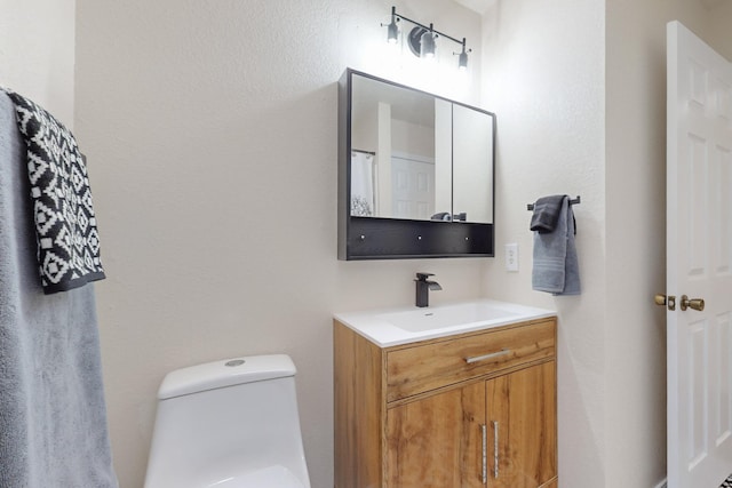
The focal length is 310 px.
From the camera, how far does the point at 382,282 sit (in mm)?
1503

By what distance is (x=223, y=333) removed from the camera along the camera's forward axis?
1.18 m

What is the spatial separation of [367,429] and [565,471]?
0.98m

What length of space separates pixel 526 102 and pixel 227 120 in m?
1.39

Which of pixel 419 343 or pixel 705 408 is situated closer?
pixel 419 343

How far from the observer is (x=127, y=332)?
1056 millimetres

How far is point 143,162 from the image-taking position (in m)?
1.08

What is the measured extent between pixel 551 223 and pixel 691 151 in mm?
723

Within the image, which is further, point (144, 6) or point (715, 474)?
point (715, 474)

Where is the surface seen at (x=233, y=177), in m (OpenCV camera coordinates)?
(-0.51, -0.26, 1.20)

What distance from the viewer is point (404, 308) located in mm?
1507

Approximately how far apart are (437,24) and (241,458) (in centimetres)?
216

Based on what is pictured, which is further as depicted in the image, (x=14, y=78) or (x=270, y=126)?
(x=270, y=126)

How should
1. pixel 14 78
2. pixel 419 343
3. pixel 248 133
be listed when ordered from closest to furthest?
pixel 14 78 < pixel 419 343 < pixel 248 133

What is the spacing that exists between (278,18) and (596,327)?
1.81 m

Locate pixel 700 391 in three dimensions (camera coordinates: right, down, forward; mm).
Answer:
(1501, 662, 1396)

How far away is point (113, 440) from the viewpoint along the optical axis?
1.03 meters

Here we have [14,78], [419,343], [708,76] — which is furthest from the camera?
[708,76]

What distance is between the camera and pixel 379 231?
1435mm

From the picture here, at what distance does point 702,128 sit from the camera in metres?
1.41

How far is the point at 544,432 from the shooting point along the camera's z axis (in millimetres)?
1333

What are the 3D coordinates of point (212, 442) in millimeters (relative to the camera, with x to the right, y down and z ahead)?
(-503, 650, 1017)

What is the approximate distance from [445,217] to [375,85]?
2.35ft
